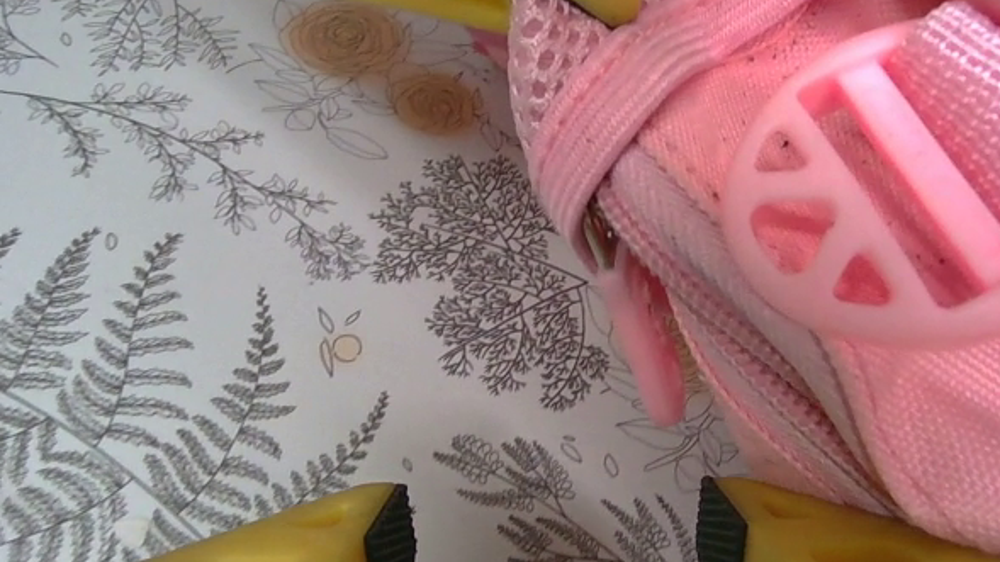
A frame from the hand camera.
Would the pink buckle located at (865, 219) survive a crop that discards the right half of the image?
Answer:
no
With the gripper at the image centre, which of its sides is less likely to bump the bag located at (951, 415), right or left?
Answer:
left
